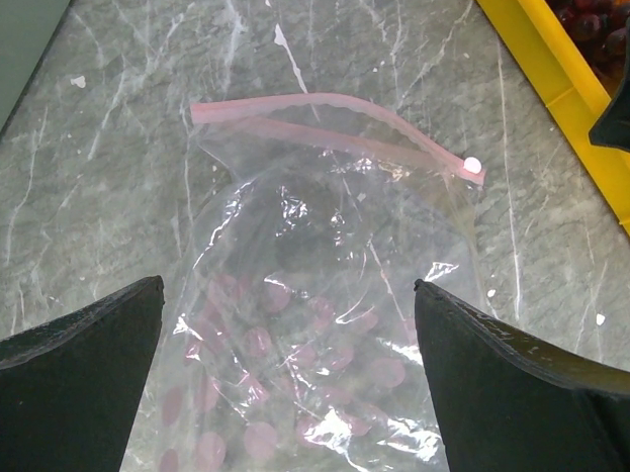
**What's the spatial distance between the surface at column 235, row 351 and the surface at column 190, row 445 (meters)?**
Approximately 0.08 m.

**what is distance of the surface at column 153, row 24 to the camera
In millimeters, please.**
It's 381 mm away.

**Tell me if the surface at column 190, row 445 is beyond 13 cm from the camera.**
Yes.

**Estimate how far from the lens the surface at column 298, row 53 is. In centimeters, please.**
It's about 40 cm away.

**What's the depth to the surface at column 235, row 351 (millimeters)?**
349 mm, roughly.

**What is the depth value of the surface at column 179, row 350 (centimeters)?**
Approximately 34 cm.

